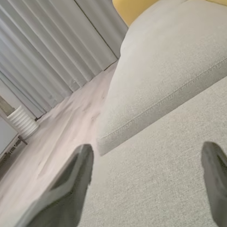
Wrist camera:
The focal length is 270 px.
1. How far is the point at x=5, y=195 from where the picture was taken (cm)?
Somewhere near 227.1 cm.
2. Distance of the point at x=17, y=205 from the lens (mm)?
Close to 1883 mm.
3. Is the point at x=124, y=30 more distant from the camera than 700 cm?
no
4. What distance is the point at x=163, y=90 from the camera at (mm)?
Close to 670 mm.
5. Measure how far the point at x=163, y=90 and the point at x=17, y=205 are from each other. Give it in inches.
The distance is about 62.8 in.
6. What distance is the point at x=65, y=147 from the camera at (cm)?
Somewhere near 218.4 cm.
